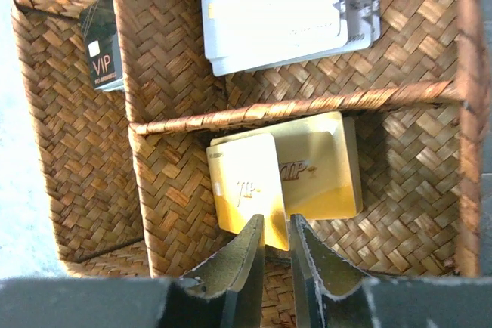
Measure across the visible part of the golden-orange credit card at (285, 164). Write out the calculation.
True size: about 4.9 cm
Edge pixels: (281, 123), (291, 214)
Apparent size = sqrt((291 - 281)^2 + (214 - 123)^2) = 92 px
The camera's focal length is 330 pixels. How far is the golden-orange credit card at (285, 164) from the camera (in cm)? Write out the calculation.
Depth = focal length * true size / apparent size = 330 * 4.9 / 92 = 17.6 cm
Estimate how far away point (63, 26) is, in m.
0.23
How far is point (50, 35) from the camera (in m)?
0.23
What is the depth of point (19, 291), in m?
0.03
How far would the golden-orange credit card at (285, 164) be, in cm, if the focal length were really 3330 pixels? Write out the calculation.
Depth = focal length * true size / apparent size = 3330 * 4.9 / 92 = 177.4 cm
